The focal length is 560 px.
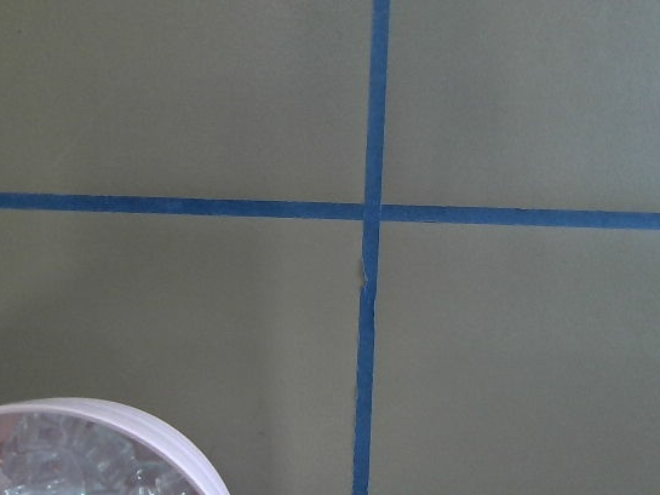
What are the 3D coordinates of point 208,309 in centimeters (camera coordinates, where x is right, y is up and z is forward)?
(-7.5, -3.8, 34.4)

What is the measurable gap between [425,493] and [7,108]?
1.153ft

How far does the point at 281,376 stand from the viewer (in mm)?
344

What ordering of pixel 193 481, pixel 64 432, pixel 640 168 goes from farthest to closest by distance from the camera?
pixel 640 168 > pixel 64 432 > pixel 193 481

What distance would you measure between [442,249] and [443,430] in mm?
111

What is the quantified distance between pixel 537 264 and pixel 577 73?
11.5 centimetres

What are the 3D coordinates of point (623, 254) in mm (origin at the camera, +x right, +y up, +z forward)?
(175, -4, 340)

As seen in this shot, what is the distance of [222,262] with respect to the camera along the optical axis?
34.3 cm

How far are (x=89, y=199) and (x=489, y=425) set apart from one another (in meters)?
0.283

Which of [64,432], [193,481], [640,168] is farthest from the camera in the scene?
[640,168]

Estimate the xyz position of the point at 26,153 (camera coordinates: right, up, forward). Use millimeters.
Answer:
(-188, 58, 343)

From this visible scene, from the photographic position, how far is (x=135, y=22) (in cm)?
33.9

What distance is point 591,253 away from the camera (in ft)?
1.116

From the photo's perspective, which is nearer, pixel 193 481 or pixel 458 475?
pixel 193 481

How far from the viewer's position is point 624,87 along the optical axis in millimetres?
337

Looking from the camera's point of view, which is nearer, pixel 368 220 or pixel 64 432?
pixel 64 432

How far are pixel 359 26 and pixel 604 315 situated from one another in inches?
8.99

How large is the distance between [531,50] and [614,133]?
0.070 metres

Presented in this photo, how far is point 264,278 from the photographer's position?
34.3cm

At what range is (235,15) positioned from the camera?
0.338m

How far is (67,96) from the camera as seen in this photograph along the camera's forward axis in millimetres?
341

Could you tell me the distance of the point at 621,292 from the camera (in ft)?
1.118
